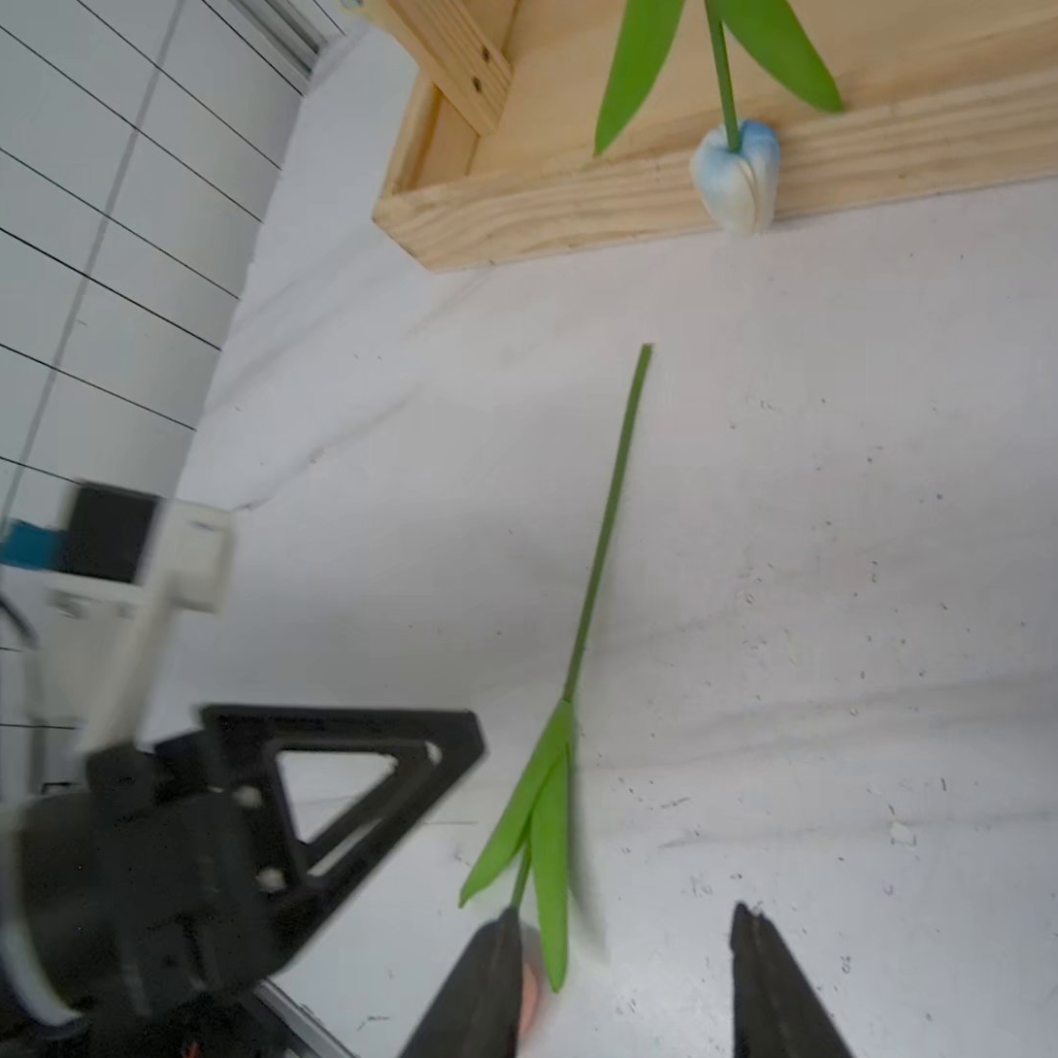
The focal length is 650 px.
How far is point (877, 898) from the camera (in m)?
0.231
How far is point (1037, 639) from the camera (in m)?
0.224
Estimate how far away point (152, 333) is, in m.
0.620
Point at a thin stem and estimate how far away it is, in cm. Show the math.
Position in the image: (593, 584)
Opposite edges: (568, 700), (646, 344)
Apparent size = sqrt((646 - 568)**2 + (700 - 344)**2) = 364 px
Physical size ~ 17.8 cm
Depth = focal length * physical size / apparent size = 650 * 17.8 / 364 = 31.8 cm
